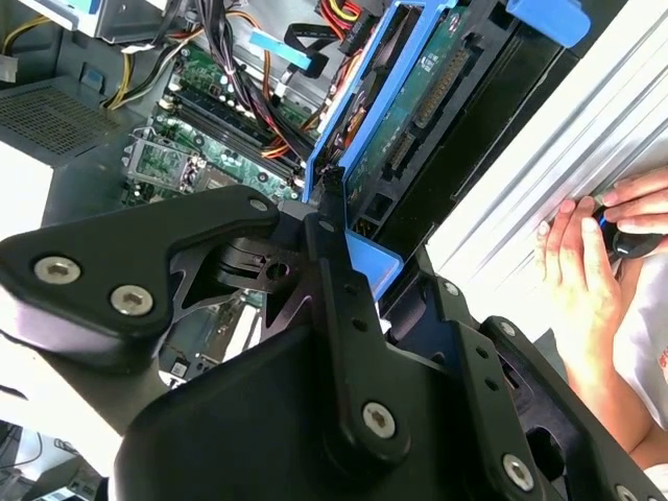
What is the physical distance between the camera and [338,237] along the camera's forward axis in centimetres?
11.6

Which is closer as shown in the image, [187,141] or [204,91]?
[204,91]

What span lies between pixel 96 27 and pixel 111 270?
0.829 ft

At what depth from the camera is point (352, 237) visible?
0.12 metres

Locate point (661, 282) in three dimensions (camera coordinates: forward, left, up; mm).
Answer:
(541, -435, -45)

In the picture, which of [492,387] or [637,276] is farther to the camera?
[637,276]

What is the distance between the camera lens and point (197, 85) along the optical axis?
0.40 m

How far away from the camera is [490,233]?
1.555 feet

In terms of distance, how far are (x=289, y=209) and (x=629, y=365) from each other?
2.179 ft

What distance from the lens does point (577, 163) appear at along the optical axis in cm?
42.7

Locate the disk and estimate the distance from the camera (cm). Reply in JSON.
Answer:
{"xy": [423, 116], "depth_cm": 11.7}

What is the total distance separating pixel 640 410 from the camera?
582 mm

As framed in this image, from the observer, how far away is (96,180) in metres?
0.39

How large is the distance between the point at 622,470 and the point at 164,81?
1.466ft

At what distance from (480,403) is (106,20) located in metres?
0.30

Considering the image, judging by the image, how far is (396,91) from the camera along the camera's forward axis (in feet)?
0.42

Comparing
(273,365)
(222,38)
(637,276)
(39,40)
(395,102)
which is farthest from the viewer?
(637,276)

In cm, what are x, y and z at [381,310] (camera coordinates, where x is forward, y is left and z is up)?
(13.8, -1.6, -2.1)
